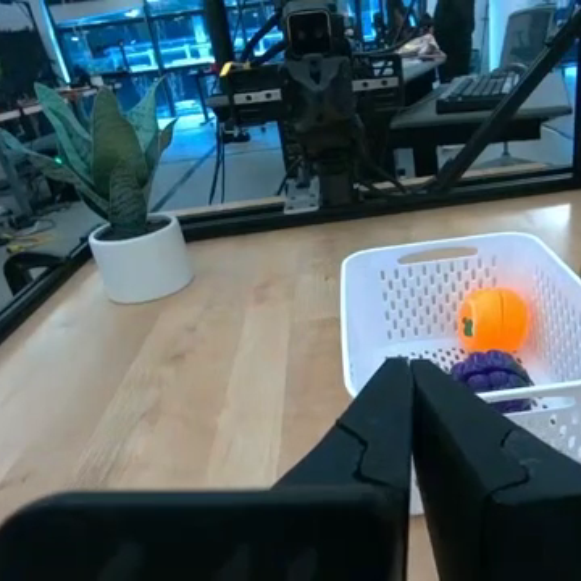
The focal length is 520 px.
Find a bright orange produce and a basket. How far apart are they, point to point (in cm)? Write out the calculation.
Bright orange produce: at (493, 312), depth ≈ 38.3 cm
Basket: at (405, 283), depth ≈ 41.3 cm
Difference in the image plane ≈ 6.5 cm
Depth difference = 41.3 - 38.3 = 3.0 cm
Distance = sqrt(difference in the image plane^2 + depth difference^2) = sqrt(6.5^2 + 3.0^2) = 7.2 cm
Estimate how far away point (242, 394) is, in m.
0.404
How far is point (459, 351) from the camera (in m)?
0.415
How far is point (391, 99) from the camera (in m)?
0.570
